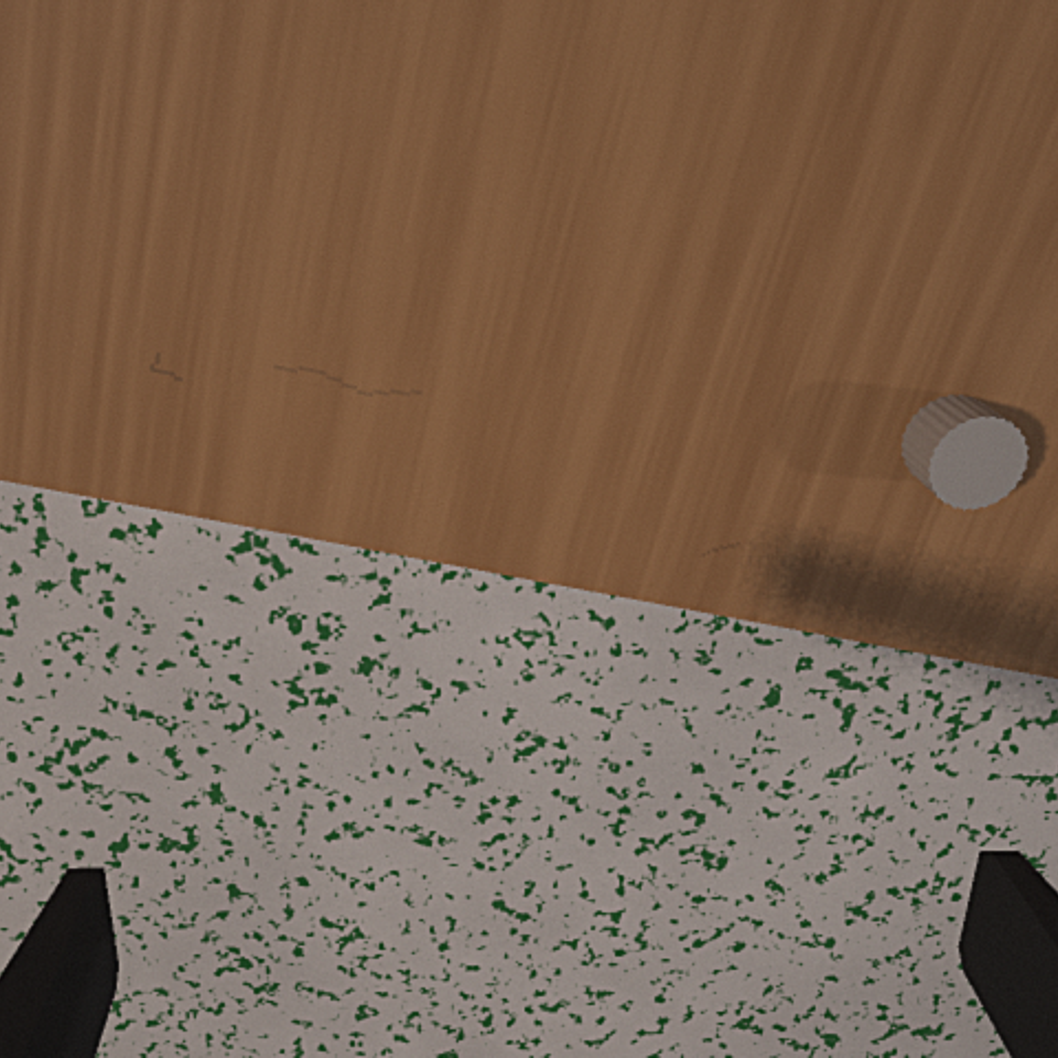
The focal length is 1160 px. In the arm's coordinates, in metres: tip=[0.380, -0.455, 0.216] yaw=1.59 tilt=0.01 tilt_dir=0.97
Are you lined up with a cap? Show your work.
Cap: pixel (964, 452)
Going straight down, the gripper lands at: (477, 440)
Offset right in the image ~ 0.089 m
Offset up in the image ~ 0.001 m
Image right, in the arm's axes = (cos(yaw), sin(yaw)) = (cos(1.59), sin(1.59)) = (-0.019, 1.000)
Image up, in the arm's axes = (-sin(yaw), cos(yaw)) = (-1.000, -0.019)
Move = offset right * image right + offset up * image up = 0.089 * (-0.019, 1.000) + 0.001 * (-1.000, -0.019) = (-0.003, 0.089) m
Goal = tip + move = (0.380, -0.455) + (-0.003, 0.089) = (0.377, -0.366) m
Distance to move = sqrt((-0.003)**2 + 0.089**2) = 0.089 m
Lined up (within 0.02 m)? 0.089 >= 0.02, so no
